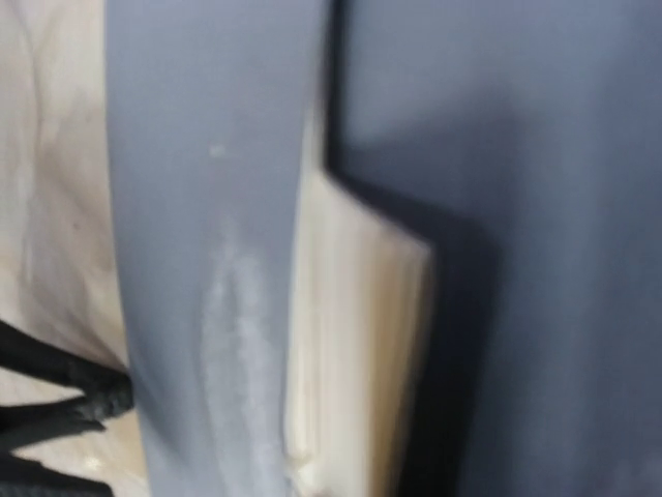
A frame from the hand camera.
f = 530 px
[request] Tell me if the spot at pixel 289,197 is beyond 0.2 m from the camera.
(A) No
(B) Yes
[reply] A
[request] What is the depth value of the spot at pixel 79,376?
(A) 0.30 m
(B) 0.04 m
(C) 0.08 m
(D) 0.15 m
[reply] D
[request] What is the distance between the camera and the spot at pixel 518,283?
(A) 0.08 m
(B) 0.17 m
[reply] A
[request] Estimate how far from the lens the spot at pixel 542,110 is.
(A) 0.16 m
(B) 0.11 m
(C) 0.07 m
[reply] C
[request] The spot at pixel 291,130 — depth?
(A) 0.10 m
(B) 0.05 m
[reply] A
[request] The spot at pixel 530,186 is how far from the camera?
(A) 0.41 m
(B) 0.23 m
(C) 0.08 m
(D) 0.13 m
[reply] C
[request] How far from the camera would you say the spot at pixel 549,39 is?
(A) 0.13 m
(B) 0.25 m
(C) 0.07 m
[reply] C
